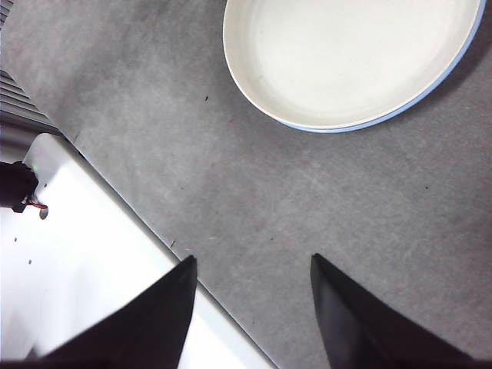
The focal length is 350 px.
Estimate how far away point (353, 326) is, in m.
0.08
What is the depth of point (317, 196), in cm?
29.6
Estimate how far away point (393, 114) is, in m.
0.25
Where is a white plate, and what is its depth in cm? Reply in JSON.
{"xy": [325, 65], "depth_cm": 30.0}
